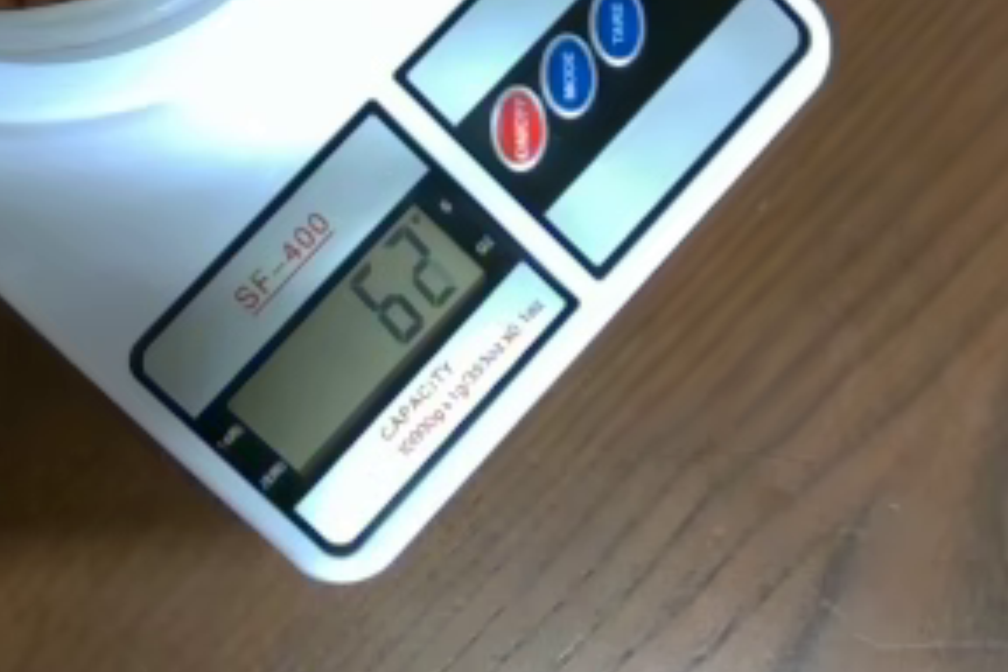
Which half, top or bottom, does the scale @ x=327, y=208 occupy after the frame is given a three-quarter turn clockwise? bottom
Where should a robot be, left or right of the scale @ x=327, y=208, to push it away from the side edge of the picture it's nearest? left
